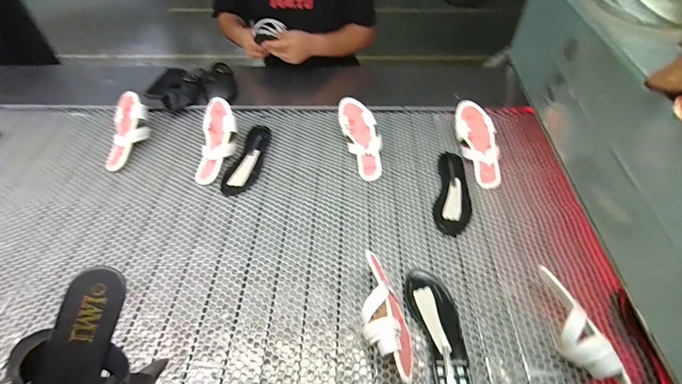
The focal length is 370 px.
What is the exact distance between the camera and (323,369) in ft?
2.15

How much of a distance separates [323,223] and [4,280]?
0.68m

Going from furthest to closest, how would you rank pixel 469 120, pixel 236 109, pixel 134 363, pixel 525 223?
pixel 236 109
pixel 469 120
pixel 525 223
pixel 134 363

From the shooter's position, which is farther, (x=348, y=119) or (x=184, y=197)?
(x=348, y=119)

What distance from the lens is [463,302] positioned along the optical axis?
73.1 cm

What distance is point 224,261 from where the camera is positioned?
801 mm

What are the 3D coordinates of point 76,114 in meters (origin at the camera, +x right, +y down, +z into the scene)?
(-0.816, -0.238, 1.134)

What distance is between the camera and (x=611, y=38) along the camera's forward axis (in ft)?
2.02

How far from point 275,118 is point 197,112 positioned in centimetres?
24.5

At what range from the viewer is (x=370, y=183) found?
3.091ft

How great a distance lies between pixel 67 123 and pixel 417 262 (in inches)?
43.56

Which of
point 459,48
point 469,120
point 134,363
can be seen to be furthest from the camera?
point 459,48

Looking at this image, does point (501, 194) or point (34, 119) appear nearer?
point (501, 194)

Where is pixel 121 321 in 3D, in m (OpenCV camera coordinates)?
(-0.427, 0.252, 0.715)

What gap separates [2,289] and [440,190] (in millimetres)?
984

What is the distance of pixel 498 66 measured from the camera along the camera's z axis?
162.9 cm

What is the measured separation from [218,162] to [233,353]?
491 millimetres

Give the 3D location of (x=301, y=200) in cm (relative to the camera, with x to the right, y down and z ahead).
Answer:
(-10.0, 2.2, 91.8)

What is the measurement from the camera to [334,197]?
0.92 meters

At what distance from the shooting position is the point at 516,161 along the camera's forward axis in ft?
3.27

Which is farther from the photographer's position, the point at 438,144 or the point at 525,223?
the point at 438,144

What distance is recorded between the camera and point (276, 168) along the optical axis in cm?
98.2

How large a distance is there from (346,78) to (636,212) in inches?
37.96
